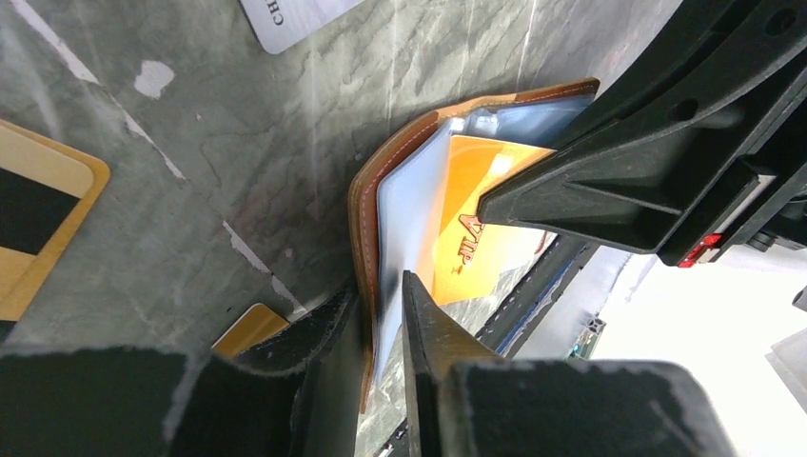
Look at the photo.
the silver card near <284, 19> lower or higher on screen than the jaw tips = higher
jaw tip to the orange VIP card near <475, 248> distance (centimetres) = 5.5
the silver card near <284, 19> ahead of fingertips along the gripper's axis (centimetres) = 1.0
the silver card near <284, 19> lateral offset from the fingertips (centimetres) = 2.0 to the left
